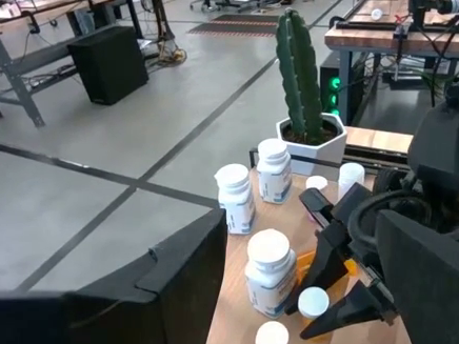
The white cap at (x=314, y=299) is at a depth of 30 centimetres.
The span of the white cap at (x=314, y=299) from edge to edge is 3 centimetres.
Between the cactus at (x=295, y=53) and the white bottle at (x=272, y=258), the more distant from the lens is the cactus.
